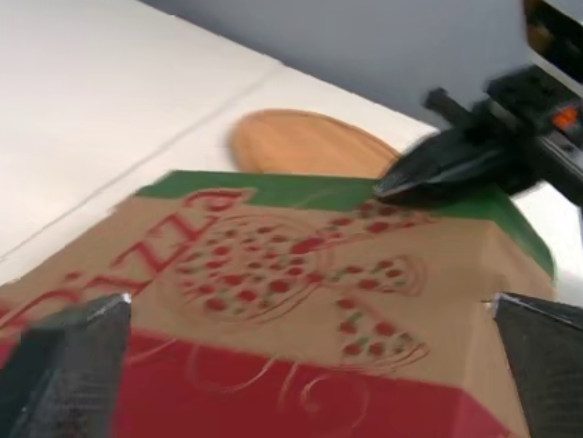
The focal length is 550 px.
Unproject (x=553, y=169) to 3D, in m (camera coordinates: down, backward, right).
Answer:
(-0.022, -0.255, 0.119)

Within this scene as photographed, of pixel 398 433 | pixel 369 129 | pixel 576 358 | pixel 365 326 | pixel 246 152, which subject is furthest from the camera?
pixel 369 129

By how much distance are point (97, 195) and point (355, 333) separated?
27.6cm

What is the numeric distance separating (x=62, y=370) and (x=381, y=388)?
121 mm

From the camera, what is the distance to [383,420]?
15.7 centimetres

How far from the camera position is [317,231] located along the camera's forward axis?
0.880ft

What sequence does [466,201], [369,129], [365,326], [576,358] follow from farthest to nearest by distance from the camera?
[369,129] > [466,201] > [365,326] > [576,358]

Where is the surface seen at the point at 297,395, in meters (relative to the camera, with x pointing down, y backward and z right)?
(0.057, -0.173, 0.002)

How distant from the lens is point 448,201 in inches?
10.68

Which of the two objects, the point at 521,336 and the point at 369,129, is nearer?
the point at 521,336

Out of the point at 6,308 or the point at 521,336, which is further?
the point at 6,308

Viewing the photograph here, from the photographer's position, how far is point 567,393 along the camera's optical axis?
80 millimetres

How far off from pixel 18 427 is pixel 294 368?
0.133 m

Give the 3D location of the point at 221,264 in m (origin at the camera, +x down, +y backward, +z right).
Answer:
(0.022, -0.256, -0.033)

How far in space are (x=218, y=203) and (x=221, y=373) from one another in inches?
5.50

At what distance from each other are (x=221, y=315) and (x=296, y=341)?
0.124 ft

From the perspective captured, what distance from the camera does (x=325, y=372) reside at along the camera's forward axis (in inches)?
7.09

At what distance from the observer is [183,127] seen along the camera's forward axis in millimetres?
534

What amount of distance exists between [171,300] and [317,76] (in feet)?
2.014

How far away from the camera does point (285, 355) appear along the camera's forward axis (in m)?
0.191

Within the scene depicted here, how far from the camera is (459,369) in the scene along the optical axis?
17.1 centimetres

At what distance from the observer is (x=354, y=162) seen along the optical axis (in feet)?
1.839

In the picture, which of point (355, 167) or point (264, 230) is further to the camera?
point (355, 167)
